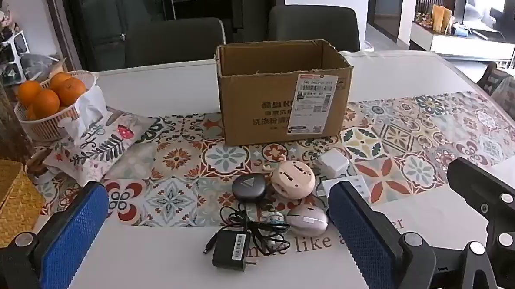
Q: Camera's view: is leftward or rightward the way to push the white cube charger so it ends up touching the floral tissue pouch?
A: leftward
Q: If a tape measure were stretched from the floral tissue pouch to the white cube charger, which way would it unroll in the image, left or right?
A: right
